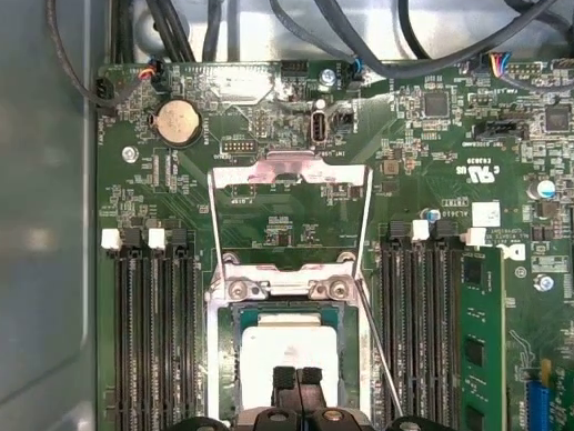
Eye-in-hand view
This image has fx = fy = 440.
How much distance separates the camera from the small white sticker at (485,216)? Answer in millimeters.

210 mm

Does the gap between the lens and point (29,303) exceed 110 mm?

yes

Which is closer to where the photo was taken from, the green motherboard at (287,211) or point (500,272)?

point (500,272)

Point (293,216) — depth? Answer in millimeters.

208 mm

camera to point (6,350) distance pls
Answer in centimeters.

13.9 cm

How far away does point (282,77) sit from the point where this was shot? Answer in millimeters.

210 mm

